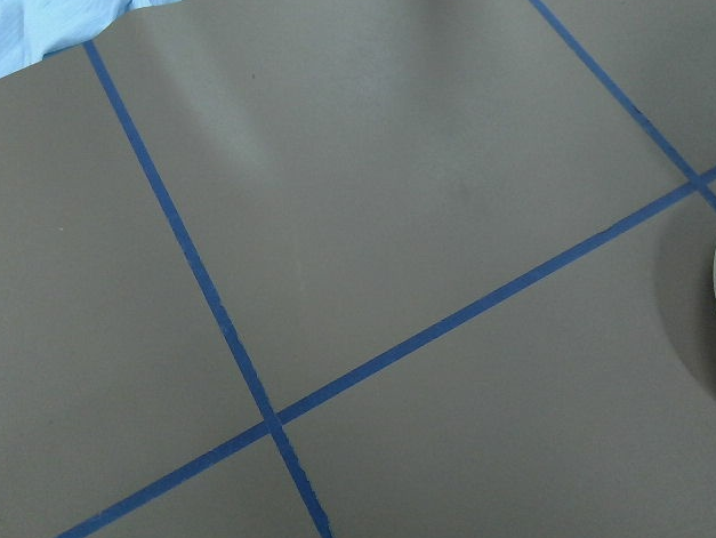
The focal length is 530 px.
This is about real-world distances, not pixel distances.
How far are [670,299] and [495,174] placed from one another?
0.170m

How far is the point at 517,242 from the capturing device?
43.3 centimetres

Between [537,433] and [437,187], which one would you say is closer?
[537,433]

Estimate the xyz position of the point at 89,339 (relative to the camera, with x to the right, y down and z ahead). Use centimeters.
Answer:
(-20.6, 5.5, 40.7)

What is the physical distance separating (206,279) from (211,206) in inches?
2.54

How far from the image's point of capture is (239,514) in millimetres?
366

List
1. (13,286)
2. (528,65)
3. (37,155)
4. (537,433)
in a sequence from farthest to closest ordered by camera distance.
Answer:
1. (528,65)
2. (37,155)
3. (13,286)
4. (537,433)

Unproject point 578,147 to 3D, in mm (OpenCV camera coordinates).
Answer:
(191, -105, 463)

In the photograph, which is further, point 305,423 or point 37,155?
point 37,155

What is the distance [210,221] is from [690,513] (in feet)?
1.367

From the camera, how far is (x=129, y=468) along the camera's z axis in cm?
37.6

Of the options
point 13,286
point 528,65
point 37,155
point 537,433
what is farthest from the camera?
point 528,65

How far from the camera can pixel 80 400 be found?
392 millimetres

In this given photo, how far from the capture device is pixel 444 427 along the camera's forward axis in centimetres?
38.5

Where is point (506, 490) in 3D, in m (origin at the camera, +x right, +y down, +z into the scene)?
(0.104, 0.155, 0.371)

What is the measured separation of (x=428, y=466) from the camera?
37.6 cm

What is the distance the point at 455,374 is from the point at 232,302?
0.180 meters

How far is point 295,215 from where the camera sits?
0.442m

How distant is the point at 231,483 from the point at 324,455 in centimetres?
6.8

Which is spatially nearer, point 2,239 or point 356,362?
point 356,362

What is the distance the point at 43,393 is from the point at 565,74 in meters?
0.512

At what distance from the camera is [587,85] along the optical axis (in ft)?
1.589

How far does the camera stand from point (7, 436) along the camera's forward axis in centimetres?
38.3
